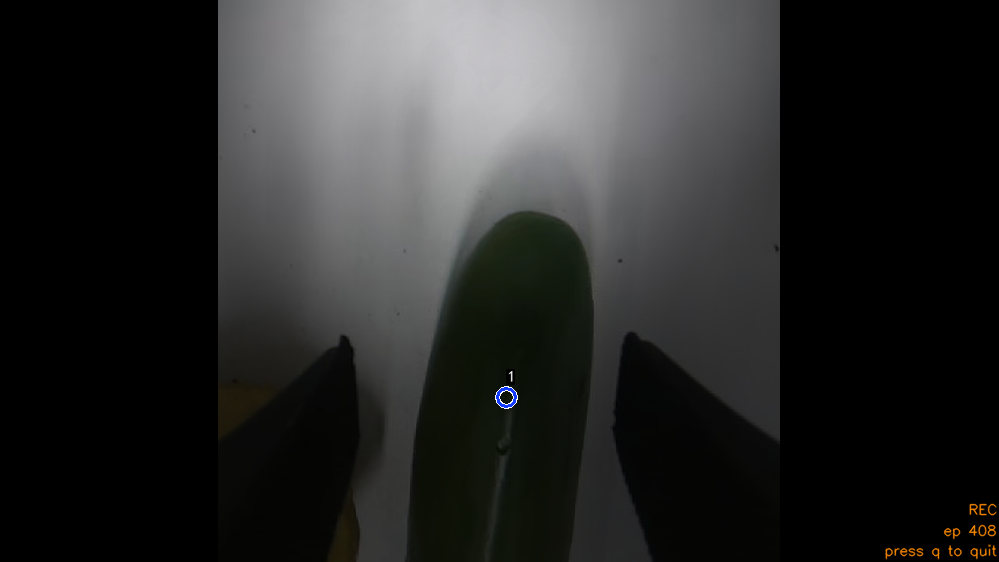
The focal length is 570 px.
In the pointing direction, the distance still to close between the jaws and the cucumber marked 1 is 0.01 m.
